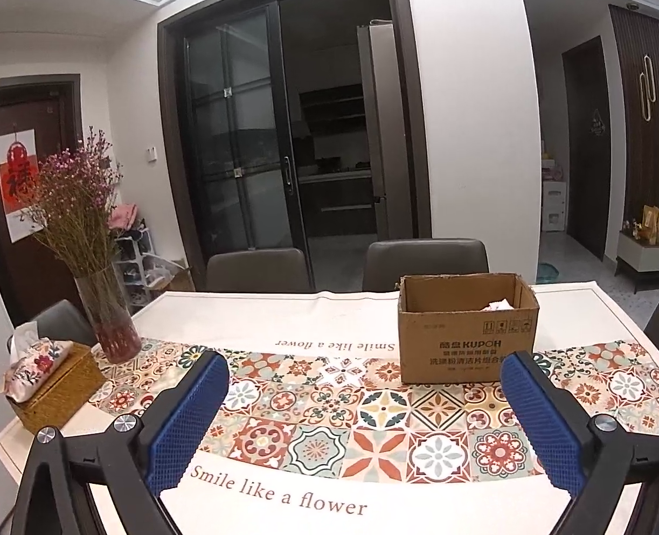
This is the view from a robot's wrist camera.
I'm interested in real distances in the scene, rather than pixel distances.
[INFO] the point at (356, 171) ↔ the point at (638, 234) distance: 2.79 m
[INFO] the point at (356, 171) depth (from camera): 3.42 m
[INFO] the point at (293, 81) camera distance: 3.40 m
